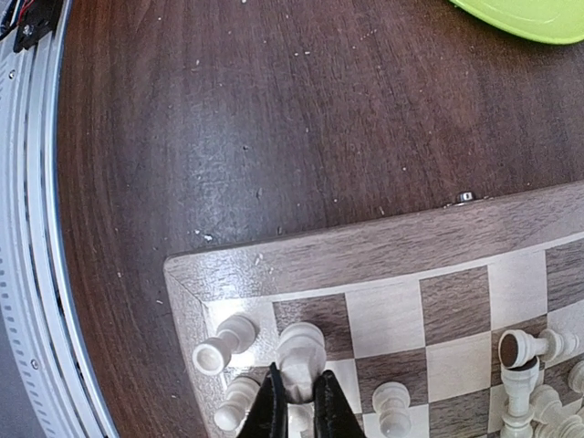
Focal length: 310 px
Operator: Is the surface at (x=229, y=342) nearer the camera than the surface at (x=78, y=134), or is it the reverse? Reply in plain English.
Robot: The surface at (x=229, y=342) is closer.
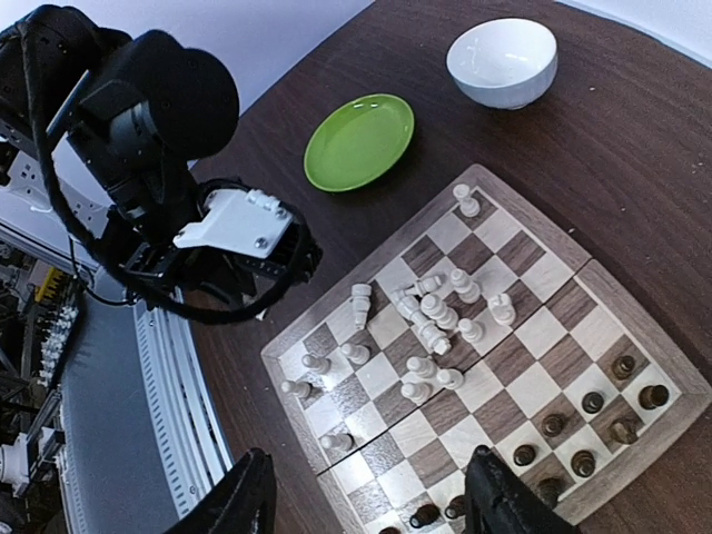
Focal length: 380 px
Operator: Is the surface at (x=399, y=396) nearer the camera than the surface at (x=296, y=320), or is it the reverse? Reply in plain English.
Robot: The surface at (x=399, y=396) is closer.
